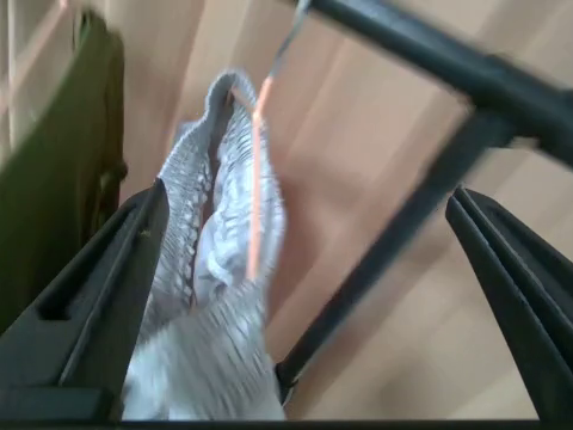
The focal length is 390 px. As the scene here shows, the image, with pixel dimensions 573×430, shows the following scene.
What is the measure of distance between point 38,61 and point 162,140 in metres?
0.20

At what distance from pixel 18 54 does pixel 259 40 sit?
1.125 feet

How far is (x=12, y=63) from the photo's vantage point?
507mm

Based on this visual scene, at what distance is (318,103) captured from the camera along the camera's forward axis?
410 millimetres

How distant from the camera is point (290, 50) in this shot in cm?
38.8

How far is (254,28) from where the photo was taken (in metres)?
0.39

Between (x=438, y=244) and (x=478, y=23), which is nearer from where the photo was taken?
(x=478, y=23)

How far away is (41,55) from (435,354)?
2.262 feet

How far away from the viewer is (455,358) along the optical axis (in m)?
0.58

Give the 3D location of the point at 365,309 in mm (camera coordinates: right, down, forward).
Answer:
(115, 139, 571)

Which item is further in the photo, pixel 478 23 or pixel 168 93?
pixel 168 93

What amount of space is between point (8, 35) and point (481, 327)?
728 millimetres

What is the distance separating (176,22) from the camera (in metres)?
0.41

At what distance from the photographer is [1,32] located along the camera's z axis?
482mm

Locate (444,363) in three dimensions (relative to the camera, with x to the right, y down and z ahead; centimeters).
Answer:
(23.8, 22.4, 58.8)

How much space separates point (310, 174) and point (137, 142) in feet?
0.79

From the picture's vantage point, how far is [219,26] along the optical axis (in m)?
0.40

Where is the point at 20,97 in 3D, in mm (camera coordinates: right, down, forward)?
(-377, -167, 540)

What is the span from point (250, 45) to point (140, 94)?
0.542ft

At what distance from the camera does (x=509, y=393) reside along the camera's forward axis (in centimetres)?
59.0
